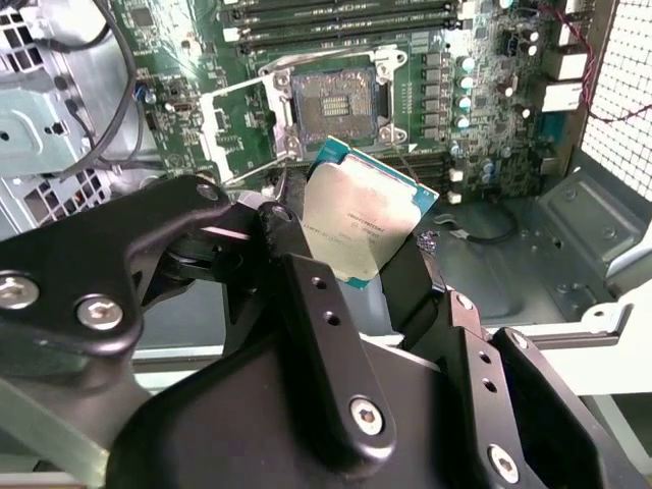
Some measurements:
Along the viewing direction, how far away is the point at (204, 153)? Reply in plain English. Answer: It's 319 mm away.
Measure the point at (315, 314) to the point at (216, 224), straight line. Reply in plain English. Answer: That's roughly 41 mm.
What's the camera-distance offset of the point at (370, 179) beyond the point at (109, 267)? Reply in plain English. Answer: It's 68 mm deeper.
Distance from camera: which is greater, the point at (529, 394) or the point at (315, 314)? Reply in plain English. Answer: The point at (529, 394) is farther.
How far away does the point at (216, 224) sit from the point where this was shot? Reply in plain English. Answer: Close to 104 mm.
